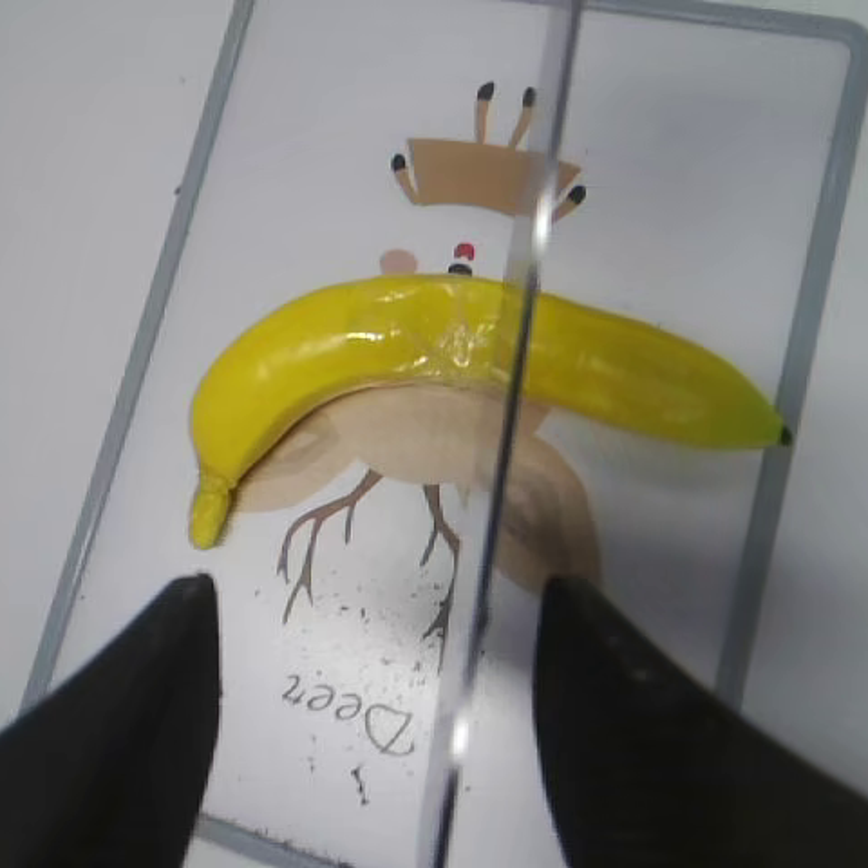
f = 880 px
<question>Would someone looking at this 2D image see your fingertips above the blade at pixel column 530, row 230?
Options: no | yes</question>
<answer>no</answer>
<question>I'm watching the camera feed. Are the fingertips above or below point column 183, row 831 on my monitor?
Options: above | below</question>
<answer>above</answer>
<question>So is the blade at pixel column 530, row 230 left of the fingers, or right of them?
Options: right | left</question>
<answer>right</answer>
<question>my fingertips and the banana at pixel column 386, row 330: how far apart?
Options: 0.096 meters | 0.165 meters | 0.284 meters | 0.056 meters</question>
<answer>0.165 meters</answer>
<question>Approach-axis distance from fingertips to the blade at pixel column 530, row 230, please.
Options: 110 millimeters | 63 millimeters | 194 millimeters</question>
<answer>194 millimeters</answer>
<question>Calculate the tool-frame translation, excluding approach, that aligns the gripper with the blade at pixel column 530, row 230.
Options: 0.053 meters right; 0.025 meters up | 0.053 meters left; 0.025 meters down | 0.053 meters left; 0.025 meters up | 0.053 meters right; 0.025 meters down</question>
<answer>0.053 meters right; 0.025 meters up</answer>
